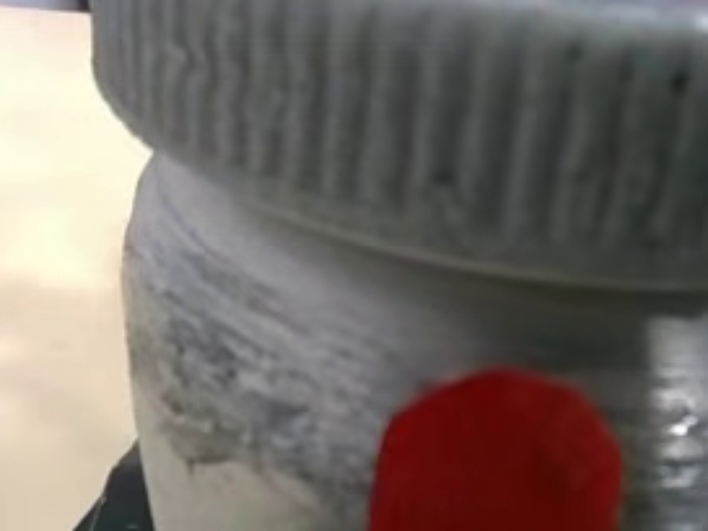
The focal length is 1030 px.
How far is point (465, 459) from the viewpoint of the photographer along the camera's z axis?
0.05 metres

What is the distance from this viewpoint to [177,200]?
2.34 inches

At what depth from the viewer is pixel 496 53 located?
48mm

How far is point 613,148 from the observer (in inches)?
1.91

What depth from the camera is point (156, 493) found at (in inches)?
2.31
